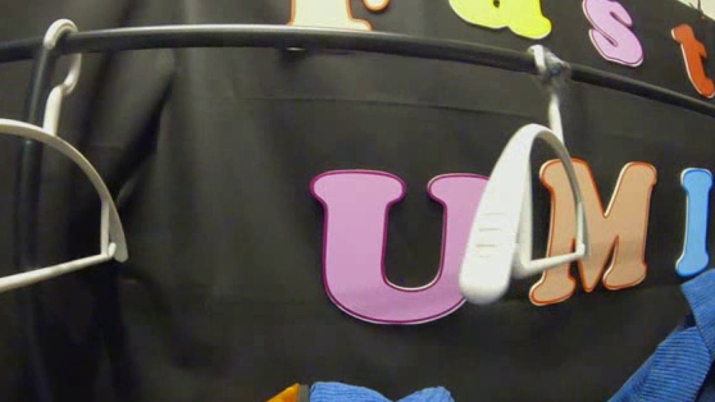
distance camera to the black rail located at column 367, row 42	24.7 cm
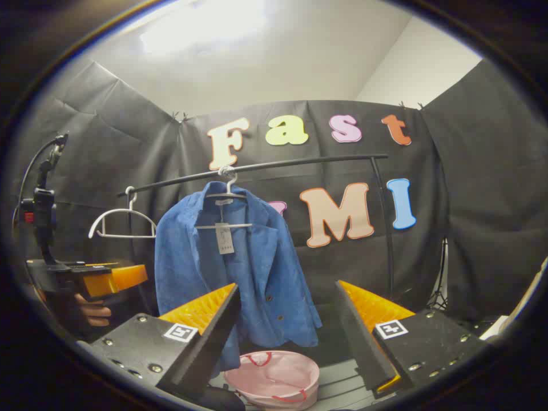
distance camera to the jacket located at column 238, row 262	47.2 cm
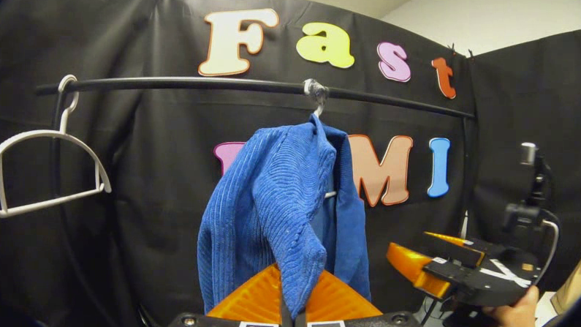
distance camera to the black rail located at column 177, row 83	25.4 cm
